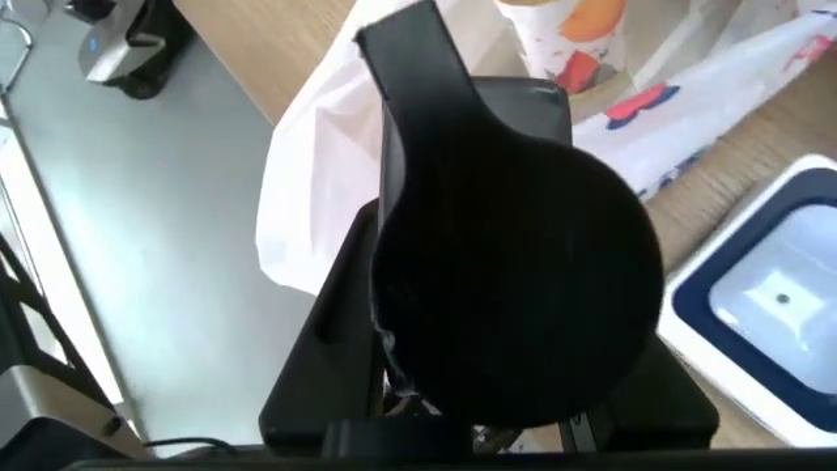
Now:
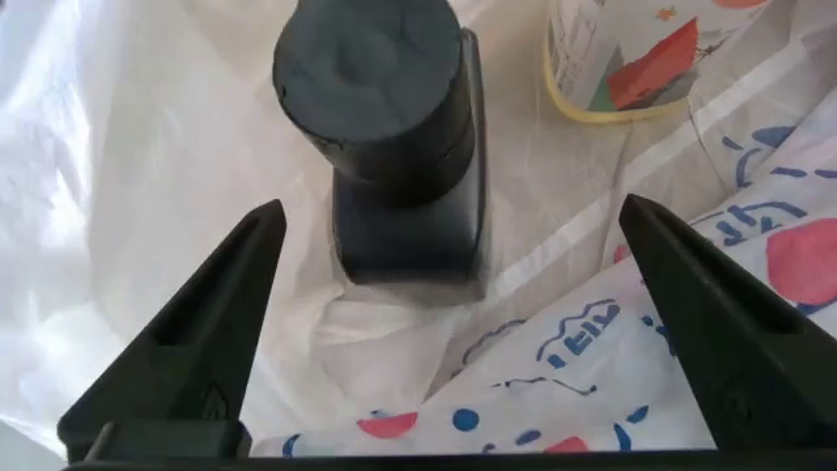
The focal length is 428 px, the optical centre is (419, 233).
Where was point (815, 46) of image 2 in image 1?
[681, 39]
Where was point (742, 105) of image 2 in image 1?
[640, 88]
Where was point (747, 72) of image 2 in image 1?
[643, 66]
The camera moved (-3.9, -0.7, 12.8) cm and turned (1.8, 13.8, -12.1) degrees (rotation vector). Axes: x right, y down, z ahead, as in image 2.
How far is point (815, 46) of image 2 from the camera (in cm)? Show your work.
Match in image 1: (681, 39)
Lens distortion: small
Corrected for the turn = (681, 39) rotated by (-1.8, -13.8, 12.1) degrees = (582, 117)
Disparity in x = 582 - 815 = -233 px
Pixels from centre = 582 - 419 = 163 px
Depth = (focal length * move right - pixels from centre * move ahead) / disparity = (428 * (-3.9) - 163 * 12.8) / (-233) = (-1669.2 - 2086.4) / (-233) = -3755.6 / (-233) = 16.1 cm
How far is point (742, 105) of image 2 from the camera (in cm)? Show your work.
Match in image 1: (640, 88)
Lens distortion: small
Corrected for the turn = (640, 88) rotated by (-1.8, -13.8, 12.1) degrees = (542, 150)
Disparity in x = 542 - 742 = -200 px
Pixels from centre = 542 - 419 = 123 px
Depth = (focal length * move right - pixels from centre * move ahead) / disparity = (428 * (-3.9) - 123 * 12.8) / (-200) = (-1669.2 - 1574.4) / (-200) = -3243.6 / (-200) = 16.2 cm
